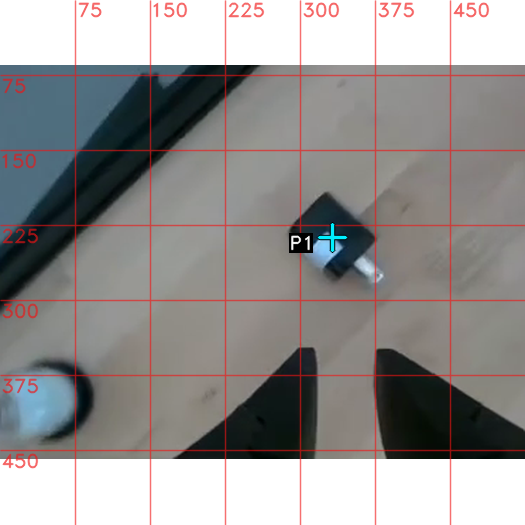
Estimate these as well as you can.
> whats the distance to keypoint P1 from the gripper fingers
5.4 inches
